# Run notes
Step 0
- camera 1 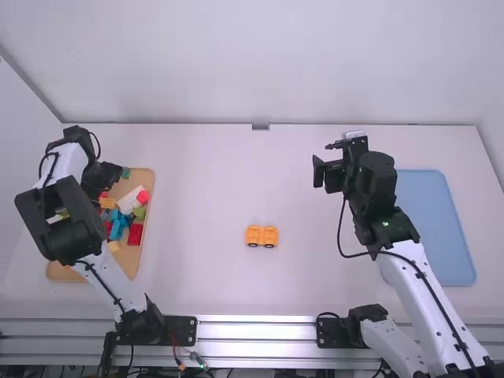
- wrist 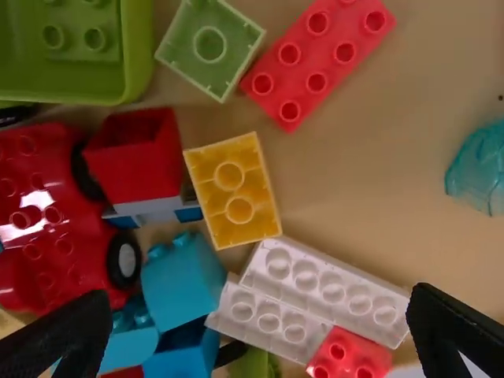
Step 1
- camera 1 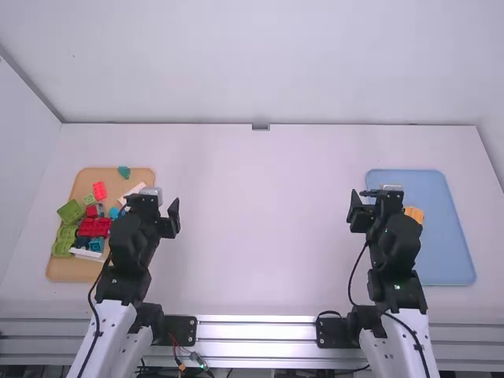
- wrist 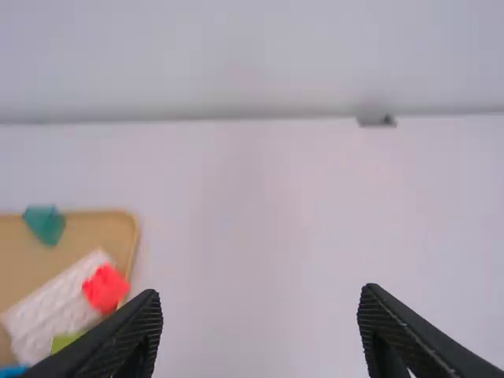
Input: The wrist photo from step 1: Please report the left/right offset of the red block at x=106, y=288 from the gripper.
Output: Left: 14.0 centimeters
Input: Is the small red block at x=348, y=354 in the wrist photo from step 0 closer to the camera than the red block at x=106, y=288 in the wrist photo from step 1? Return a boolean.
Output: True
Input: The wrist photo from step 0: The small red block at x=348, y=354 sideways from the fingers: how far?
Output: Right: 4.7 centimeters
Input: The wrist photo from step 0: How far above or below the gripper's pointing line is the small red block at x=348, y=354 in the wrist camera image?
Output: Down: 7.5 centimeters
